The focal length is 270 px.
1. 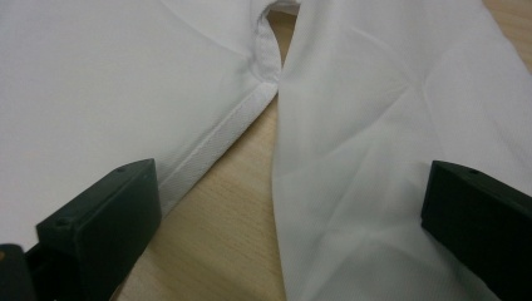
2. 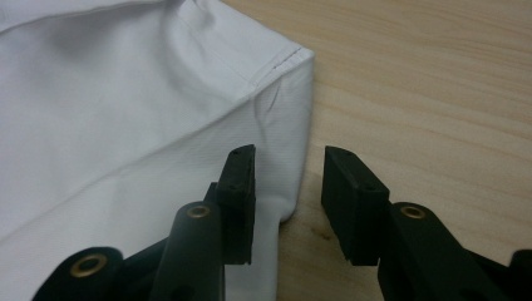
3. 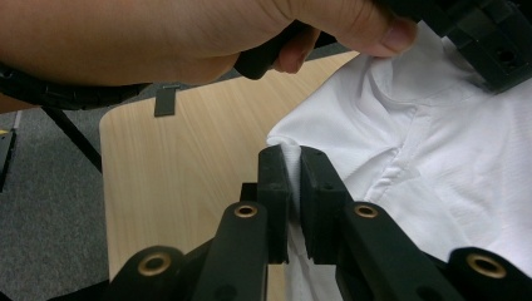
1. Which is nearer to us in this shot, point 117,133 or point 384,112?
Point 384,112
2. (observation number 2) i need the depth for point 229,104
About 4.5 inches
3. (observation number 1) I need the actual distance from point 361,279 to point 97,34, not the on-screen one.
About 7.2 inches
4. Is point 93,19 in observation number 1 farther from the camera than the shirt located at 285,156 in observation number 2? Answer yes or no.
Yes
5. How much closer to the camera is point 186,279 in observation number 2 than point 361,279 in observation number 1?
2.1 inches
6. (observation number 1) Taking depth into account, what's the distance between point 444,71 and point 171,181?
About 5.6 inches
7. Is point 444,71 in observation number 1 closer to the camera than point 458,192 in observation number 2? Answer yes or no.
No
